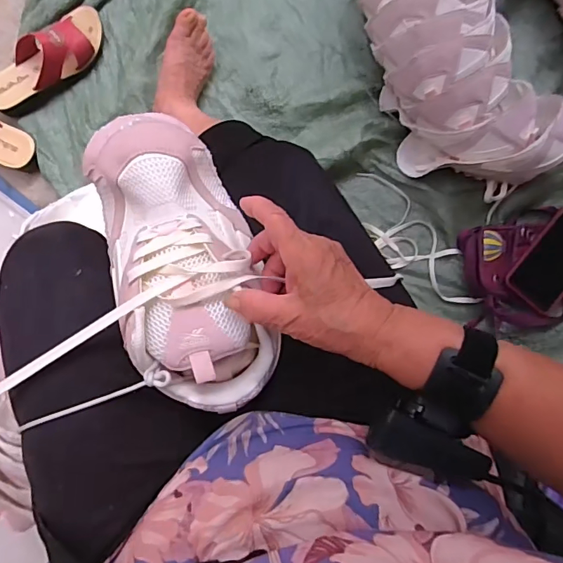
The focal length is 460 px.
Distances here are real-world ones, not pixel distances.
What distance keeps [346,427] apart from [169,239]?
0.199m

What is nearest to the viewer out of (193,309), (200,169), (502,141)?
(193,309)

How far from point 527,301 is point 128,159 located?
0.630 m

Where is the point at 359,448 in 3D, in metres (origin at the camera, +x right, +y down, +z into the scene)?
(0.053, 0.116, 0.332)

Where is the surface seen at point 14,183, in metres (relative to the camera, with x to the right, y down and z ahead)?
(-0.454, -0.167, 0.746)

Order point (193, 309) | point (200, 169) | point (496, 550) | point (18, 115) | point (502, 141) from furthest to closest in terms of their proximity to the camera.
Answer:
1. point (18, 115)
2. point (502, 141)
3. point (200, 169)
4. point (193, 309)
5. point (496, 550)

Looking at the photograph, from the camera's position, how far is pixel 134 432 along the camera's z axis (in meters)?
0.357

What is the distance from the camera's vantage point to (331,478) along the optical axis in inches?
11.84

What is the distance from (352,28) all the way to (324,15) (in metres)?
0.052

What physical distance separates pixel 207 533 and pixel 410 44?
63.3cm

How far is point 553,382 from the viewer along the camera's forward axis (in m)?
0.276

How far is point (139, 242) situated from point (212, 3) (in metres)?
0.609

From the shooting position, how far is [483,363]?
28.6 cm

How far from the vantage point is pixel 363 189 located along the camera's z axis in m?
0.772

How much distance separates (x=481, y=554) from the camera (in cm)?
21.6

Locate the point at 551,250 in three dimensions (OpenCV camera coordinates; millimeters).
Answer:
(402, -48, 733)

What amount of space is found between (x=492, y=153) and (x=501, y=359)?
1.610ft

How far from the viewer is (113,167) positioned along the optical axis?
0.357 metres

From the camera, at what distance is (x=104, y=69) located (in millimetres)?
753

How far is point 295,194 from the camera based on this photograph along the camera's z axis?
407mm

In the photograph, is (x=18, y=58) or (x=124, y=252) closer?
(x=124, y=252)

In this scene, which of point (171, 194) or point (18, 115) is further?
point (18, 115)

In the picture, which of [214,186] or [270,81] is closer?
[214,186]
